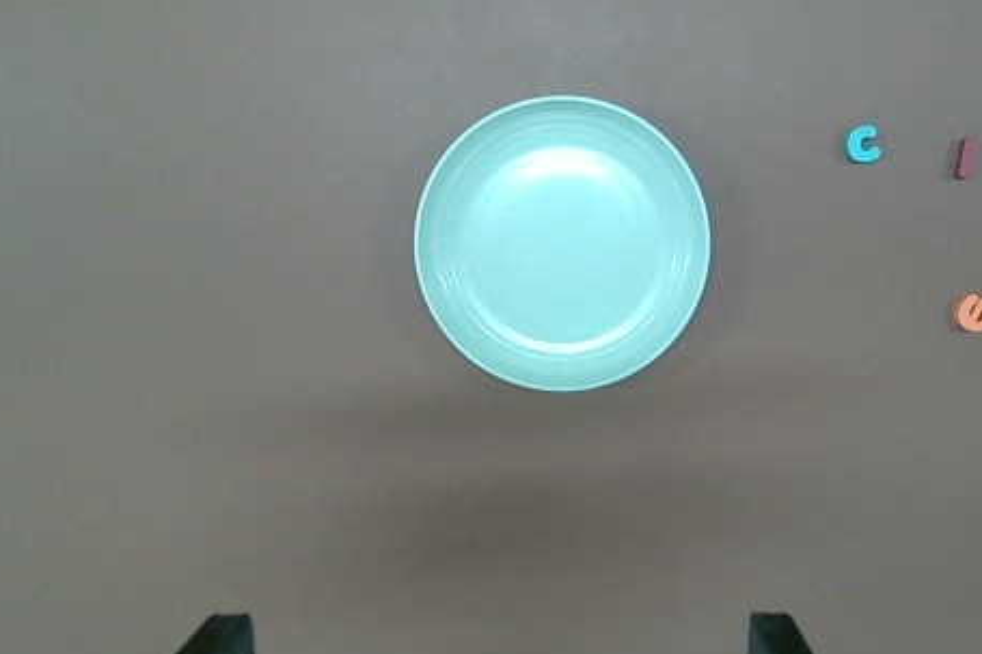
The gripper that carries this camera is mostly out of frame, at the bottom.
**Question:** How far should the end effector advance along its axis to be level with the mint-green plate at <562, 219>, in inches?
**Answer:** That'd be 16.5 in.

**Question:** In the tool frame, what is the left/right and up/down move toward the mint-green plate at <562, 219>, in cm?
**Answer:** Aligning the claw with the mint-green plate at <562, 219> in the gripper's own frame takes 1.3 cm to the right and 9.2 cm up.

